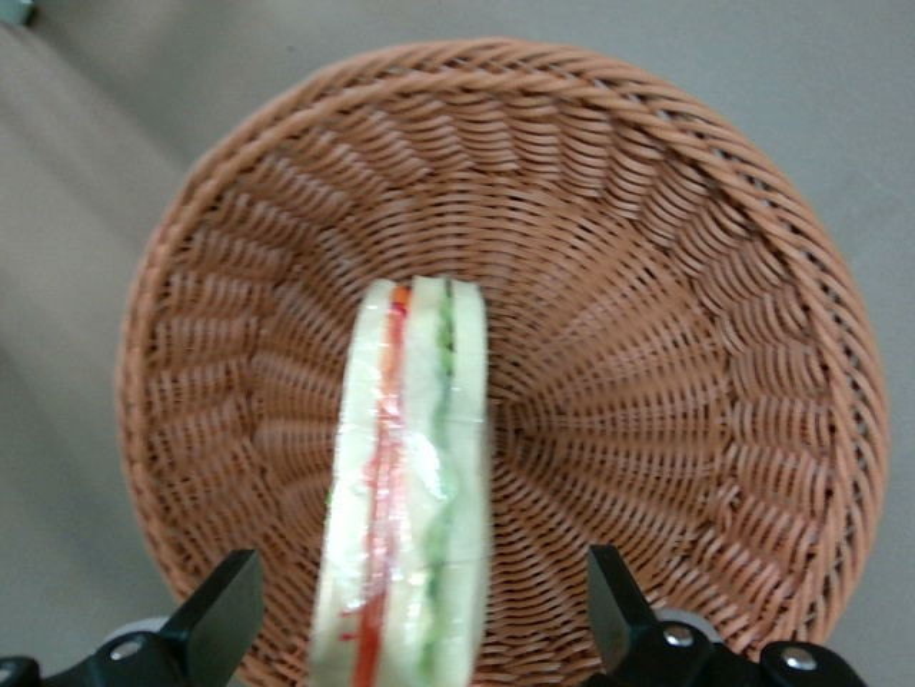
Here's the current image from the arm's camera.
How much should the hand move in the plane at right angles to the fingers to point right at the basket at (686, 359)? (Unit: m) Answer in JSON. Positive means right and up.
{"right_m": 0.106, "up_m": 0.037}
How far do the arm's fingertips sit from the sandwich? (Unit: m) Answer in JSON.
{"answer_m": 0.014}
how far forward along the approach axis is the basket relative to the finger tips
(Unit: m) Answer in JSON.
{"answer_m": 0.073}
